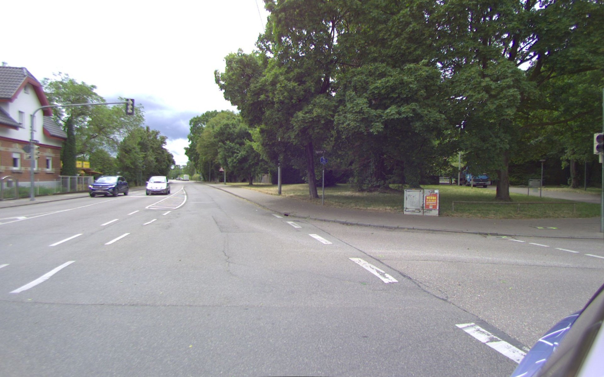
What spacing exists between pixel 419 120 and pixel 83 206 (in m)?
16.0

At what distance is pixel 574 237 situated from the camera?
916 cm

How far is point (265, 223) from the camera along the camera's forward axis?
11.0 meters

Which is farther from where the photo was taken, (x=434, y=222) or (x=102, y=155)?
(x=102, y=155)

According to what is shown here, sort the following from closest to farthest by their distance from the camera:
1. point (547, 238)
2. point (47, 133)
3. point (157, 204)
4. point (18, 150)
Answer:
1. point (547, 238)
2. point (157, 204)
3. point (18, 150)
4. point (47, 133)

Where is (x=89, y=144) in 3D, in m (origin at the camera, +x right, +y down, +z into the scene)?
(-27.16, -5.11, 40.64)

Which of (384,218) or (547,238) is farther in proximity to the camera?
(384,218)

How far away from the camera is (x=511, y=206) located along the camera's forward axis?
589 inches

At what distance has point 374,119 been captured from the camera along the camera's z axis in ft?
39.4

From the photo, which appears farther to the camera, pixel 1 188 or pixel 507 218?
pixel 1 188

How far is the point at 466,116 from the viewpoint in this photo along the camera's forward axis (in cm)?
1412

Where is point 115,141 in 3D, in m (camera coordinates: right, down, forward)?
(-23.25, -5.36, 39.91)

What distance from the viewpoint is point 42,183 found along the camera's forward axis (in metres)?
25.6

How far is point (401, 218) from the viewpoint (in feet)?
40.3

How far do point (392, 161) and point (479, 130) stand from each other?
14341 mm

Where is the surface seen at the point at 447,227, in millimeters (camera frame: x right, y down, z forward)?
(5035, 1381, 10545)

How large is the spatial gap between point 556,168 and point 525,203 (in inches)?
1150

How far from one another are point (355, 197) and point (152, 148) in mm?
51748

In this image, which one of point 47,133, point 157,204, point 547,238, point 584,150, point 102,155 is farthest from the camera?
point 102,155

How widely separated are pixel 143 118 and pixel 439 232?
136 feet

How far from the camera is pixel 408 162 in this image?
49.3 ft

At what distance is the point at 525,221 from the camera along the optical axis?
11737 mm

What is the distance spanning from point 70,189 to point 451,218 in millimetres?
28993
